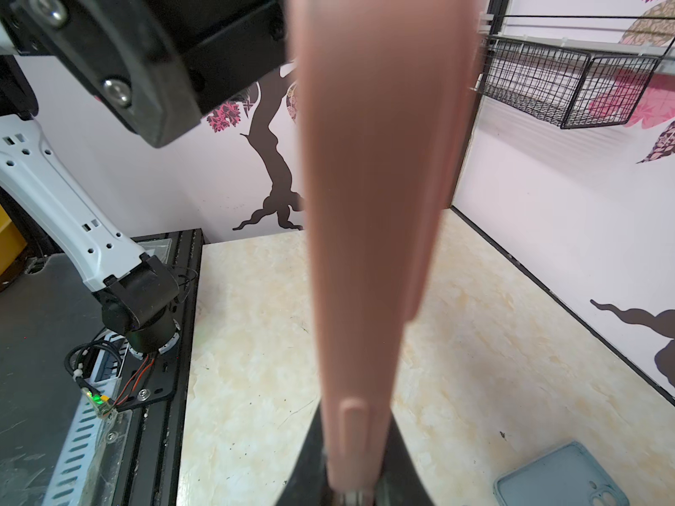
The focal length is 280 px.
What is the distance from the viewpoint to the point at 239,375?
45.1 centimetres

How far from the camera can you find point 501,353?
1.595 ft

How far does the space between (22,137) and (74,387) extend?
12.52 inches

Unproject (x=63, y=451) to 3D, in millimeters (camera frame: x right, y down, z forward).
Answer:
(-329, 224, 372)

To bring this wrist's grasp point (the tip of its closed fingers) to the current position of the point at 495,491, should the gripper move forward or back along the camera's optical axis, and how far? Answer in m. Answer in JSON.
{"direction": "forward", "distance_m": 0.249}

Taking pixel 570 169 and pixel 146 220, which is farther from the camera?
pixel 146 220

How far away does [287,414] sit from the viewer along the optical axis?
409 millimetres

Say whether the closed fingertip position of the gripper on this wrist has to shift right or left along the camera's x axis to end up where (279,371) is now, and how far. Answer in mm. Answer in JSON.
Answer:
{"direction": "left", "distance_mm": 94}

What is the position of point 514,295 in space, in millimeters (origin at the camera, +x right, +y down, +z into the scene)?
(382, 84, 594)

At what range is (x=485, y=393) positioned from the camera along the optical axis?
436 millimetres

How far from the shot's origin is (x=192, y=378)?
1.461 ft

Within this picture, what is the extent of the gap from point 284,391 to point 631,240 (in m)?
0.64

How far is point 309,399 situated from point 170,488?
177 millimetres

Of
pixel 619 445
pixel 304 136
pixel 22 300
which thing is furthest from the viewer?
pixel 22 300

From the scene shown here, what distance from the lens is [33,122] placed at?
326 millimetres

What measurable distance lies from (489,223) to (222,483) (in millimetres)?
777

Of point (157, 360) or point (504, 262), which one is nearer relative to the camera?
point (157, 360)

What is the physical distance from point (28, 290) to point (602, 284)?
1.10 metres

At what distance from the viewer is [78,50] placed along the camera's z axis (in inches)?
3.22

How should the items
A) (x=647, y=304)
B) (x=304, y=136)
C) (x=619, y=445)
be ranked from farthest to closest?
(x=647, y=304)
(x=619, y=445)
(x=304, y=136)

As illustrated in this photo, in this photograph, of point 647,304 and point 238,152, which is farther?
point 238,152

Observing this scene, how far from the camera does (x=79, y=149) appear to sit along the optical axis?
58.9 cm

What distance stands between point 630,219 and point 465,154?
1.424 ft

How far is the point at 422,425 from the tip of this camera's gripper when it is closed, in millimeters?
370

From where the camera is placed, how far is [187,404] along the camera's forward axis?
1.371 ft

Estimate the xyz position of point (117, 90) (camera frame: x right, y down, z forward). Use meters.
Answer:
(-0.067, -0.047, 0.089)

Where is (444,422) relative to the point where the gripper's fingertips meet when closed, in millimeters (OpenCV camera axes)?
(148, 177, 307)
